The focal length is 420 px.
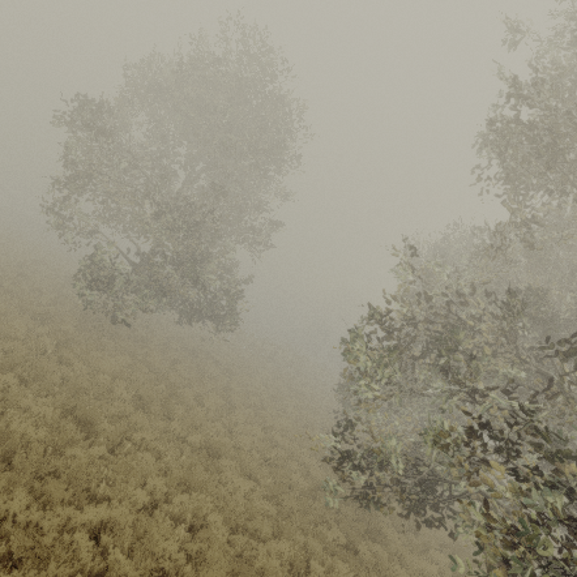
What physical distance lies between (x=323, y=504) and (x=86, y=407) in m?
7.16

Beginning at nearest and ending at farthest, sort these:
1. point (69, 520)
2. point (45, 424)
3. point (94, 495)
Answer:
point (69, 520) < point (94, 495) < point (45, 424)

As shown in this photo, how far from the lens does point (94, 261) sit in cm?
1890

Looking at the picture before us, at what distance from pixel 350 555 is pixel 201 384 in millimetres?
9811

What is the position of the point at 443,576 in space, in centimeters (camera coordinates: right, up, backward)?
(429, -794, -1255)

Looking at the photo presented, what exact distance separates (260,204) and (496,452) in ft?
67.3

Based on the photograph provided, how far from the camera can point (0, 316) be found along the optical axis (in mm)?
14908

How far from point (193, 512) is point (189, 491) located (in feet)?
1.29

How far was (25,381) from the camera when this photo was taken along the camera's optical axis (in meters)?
11.6

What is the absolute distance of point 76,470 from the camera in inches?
325

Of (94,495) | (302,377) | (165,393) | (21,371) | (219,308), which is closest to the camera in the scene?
(94,495)

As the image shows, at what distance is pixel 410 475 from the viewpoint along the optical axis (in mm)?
10984

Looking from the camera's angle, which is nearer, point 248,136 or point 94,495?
point 94,495

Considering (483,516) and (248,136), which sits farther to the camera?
(248,136)

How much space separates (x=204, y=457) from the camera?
39.5ft

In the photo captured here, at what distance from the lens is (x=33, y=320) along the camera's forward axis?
16.3 metres

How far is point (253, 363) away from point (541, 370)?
78.4ft

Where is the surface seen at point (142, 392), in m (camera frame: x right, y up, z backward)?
(-4.76, -3.30, -13.93)

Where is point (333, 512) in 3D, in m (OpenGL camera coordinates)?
(1.29, -6.47, -12.95)

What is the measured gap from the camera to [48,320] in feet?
56.0

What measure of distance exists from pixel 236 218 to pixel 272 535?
59.1 feet

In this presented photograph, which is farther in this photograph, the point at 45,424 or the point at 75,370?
the point at 75,370

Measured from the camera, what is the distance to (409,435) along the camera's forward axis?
19.2m
